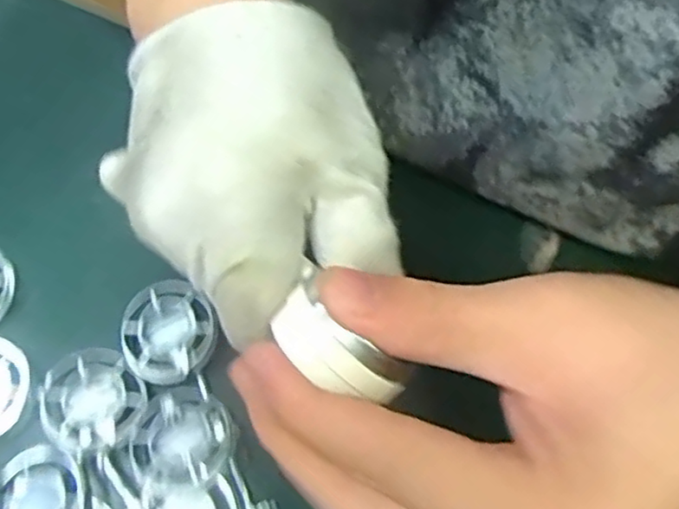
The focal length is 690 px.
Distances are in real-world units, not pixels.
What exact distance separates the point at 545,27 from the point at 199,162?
0.12 m

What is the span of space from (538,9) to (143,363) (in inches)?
7.49

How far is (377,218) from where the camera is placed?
7.98 inches

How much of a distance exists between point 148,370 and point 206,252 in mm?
99

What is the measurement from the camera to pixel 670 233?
0.29 metres

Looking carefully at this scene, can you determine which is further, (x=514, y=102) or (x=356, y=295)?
(x=514, y=102)

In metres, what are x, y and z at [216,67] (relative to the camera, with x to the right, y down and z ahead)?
(-0.036, -0.055, 0.200)

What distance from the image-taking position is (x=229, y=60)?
0.20 metres

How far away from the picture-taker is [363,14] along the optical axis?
0.854ft

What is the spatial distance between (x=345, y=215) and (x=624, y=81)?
9.8cm

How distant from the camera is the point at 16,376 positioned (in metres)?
0.27

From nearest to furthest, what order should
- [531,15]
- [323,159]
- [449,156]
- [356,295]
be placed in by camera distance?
[356,295]
[323,159]
[531,15]
[449,156]

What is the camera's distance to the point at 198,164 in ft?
0.63

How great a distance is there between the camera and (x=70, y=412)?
255 mm

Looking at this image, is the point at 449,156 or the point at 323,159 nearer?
the point at 323,159

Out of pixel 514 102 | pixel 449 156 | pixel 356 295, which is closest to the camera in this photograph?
pixel 356 295

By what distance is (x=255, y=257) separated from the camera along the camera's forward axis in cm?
18.4

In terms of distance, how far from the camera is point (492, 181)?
28.6cm

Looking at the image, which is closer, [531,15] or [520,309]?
[520,309]

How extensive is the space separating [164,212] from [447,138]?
135 millimetres

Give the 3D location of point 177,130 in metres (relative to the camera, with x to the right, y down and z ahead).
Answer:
(-0.047, -0.036, 0.196)

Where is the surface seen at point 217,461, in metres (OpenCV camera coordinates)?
(-0.044, 0.075, 0.247)

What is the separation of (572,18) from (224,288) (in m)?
0.14
